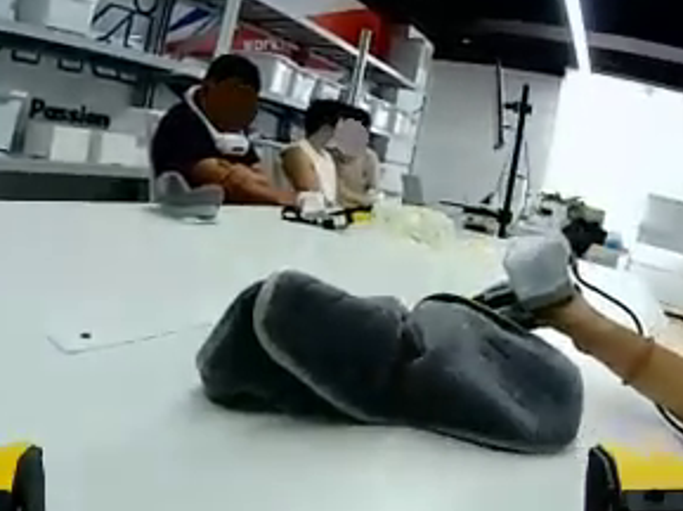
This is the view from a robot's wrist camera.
Is the width of the thick grey plush towel at x=303, y=348 above 0.051 meters?
Answer: Yes
What's the z-distance of the thick grey plush towel at x=303, y=348 from the camera in meters? Digits only.
Answer: 0.340
